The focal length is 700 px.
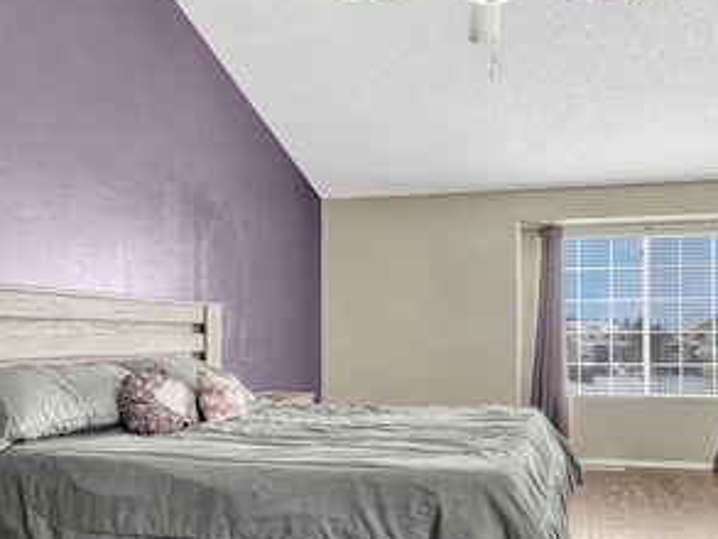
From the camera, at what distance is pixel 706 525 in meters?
3.66

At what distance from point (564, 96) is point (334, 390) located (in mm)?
3099

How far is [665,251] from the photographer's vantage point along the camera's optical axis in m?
5.71

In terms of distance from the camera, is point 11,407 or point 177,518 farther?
point 11,407

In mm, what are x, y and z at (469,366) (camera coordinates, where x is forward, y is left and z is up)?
(5750, -942, -824)

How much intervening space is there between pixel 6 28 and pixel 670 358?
5.07 m

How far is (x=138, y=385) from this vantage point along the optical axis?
2961mm

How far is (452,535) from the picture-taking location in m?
1.78

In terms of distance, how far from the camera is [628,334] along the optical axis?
226 inches

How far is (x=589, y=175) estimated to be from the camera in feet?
17.7

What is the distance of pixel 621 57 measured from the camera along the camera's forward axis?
161 inches

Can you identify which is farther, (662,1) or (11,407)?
(662,1)

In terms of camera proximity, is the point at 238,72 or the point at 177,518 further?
the point at 238,72

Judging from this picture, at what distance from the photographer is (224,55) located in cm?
463

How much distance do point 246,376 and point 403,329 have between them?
1.58m

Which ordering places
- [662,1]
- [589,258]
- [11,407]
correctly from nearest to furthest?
[11,407]
[662,1]
[589,258]

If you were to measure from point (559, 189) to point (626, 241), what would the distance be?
0.77 m

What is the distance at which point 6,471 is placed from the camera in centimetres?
230

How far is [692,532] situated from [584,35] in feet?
9.30

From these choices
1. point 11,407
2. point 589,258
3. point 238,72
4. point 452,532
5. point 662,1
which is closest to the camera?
point 452,532

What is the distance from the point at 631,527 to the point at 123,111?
3.53m

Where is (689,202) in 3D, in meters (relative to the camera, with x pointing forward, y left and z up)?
(5.32, -2.61, 0.52)

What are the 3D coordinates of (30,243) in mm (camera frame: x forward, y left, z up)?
(3225, 1409, 96)
